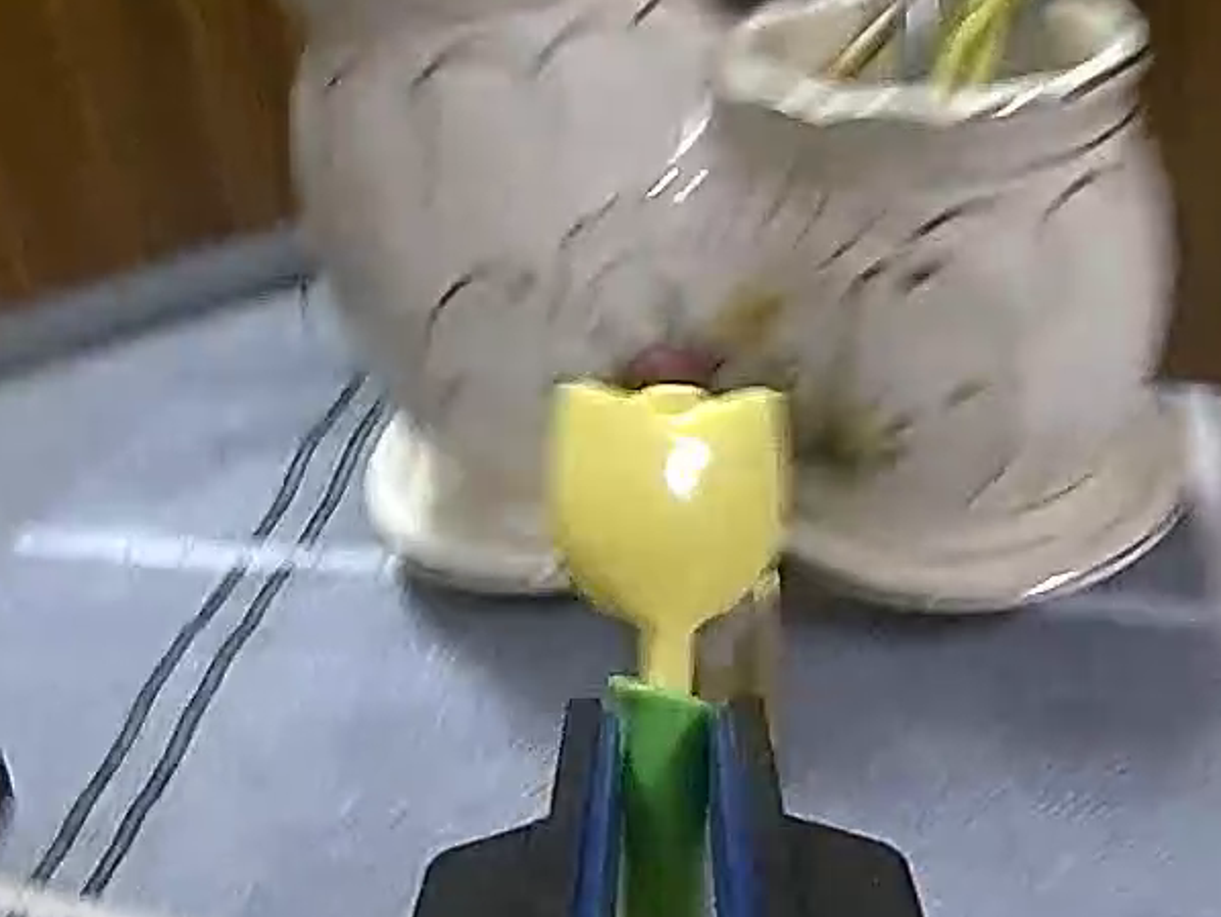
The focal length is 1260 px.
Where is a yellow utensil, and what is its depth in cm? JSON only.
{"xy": [662, 485], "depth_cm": 14.3}
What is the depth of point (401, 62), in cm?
21.0
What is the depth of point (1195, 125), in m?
0.56
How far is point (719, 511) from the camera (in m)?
0.14
